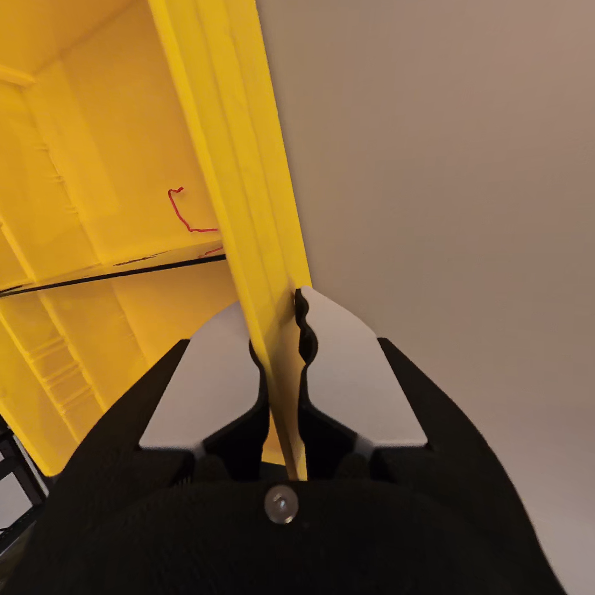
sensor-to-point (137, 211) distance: 19.6 centimeters
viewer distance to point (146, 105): 16.9 centimeters
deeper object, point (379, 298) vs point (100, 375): point (100, 375)
